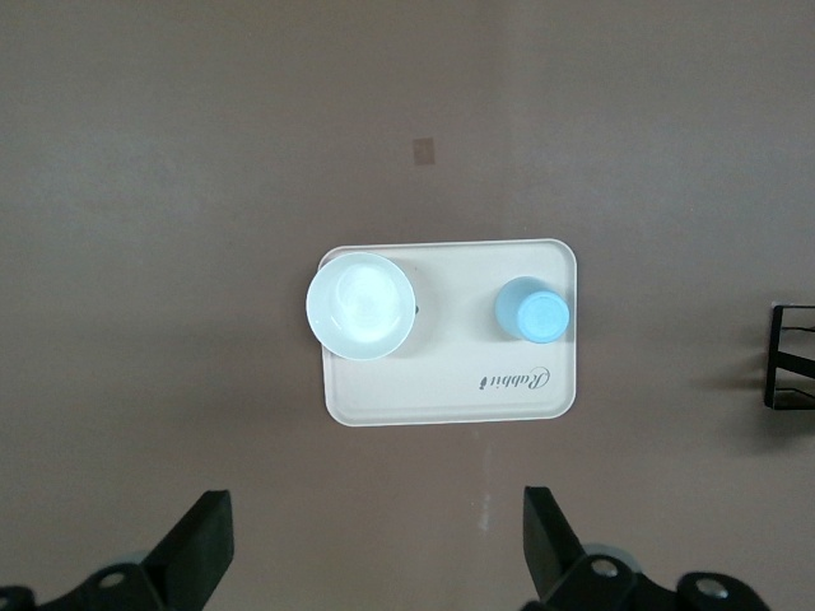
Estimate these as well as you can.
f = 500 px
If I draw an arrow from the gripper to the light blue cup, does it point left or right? right
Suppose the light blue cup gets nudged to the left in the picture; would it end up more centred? yes
